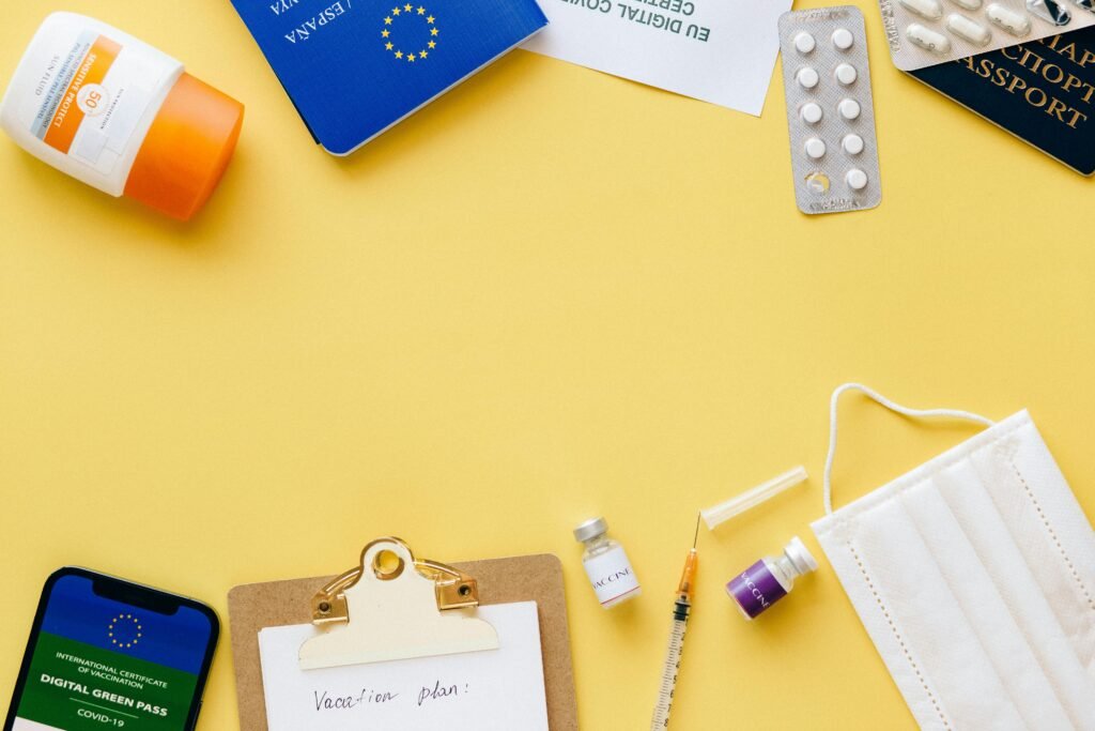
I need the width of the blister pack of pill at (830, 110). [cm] 3cm or so.
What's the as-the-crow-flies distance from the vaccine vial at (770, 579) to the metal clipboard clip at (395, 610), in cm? Roughly 15cm in a straight line.
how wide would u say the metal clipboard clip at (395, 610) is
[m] 0.06m wide.
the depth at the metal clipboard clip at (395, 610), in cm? 55cm from the camera.
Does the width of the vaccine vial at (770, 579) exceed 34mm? No
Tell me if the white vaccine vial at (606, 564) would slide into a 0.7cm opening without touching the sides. No
